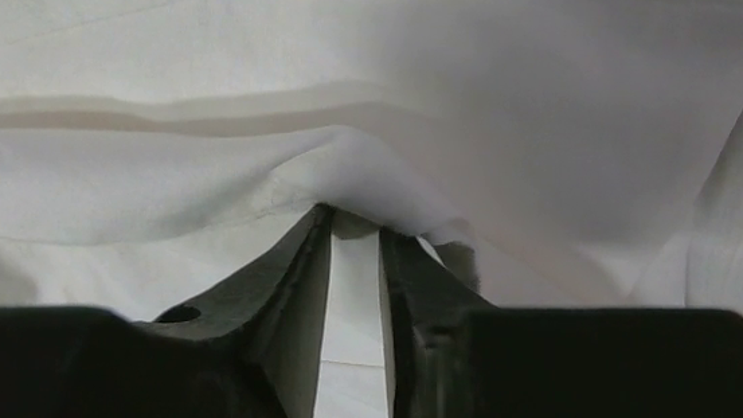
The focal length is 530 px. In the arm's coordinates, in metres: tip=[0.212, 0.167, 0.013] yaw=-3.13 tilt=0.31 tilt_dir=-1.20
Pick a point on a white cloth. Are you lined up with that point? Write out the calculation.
White cloth: at (497, 43)
Where the gripper would land: (353, 217)
Error right in the picture ≈ 0.034 m
Error up in the picture ≈ 0.053 m
Picture right, in the arm's axes = (cos(yaw), sin(yaw)) = (cos(-3.13), sin(-3.13)) = (-1.000, -0.012)
Picture up, in the arm's axes = (-sin(yaw), cos(yaw)) = (0.012, -1.000)
Move = error right × picture right + error up × picture up = 0.034 × (-1.000, -0.012) + 0.053 × (0.012, -1.000) = (-0.033, -0.053) m
New position = tip + move = (0.212, 0.167) + (-0.033, -0.053) = (0.179, 0.114) m
Length of the move = √((-0.033)² + (-0.053)²) = 0.062 m
Lined up (within 0.02 m)? 0.062 ≥ 0.02, so no
